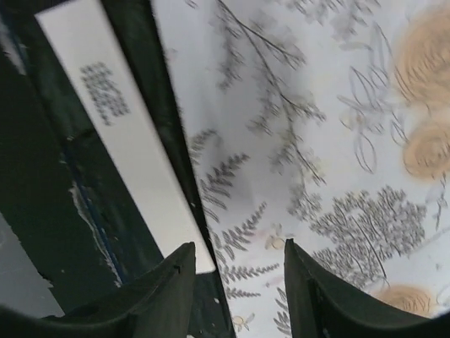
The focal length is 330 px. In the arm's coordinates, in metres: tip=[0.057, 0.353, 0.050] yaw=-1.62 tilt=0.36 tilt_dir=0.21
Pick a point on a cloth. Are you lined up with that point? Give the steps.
Cloth: pixel (348, 122)
Spot straight below the gripper: (246, 209)
Gap right in the image ≈ 0.046 m
Gap up in the image ≈ 0.049 m
Image right, in the arm's axes = (cos(yaw), sin(yaw)) = (cos(-1.62), sin(-1.62)) = (-0.049, -0.999)
Image up, in the arm's axes = (-sin(yaw), cos(yaw)) = (0.999, -0.049)
Move = gap right × image right + gap up × image up = 0.046 × (-0.049, -0.999) + 0.049 × (0.999, -0.049) = (0.047, -0.048) m
Goal = tip + move = (0.057, 0.353) + (0.047, -0.048) = (0.104, 0.305) m
Length of the move = √(0.047² + (-0.048)²) = 0.067 m
Lined up (within 0.02 m)? 0.067 ≥ 0.02, so no
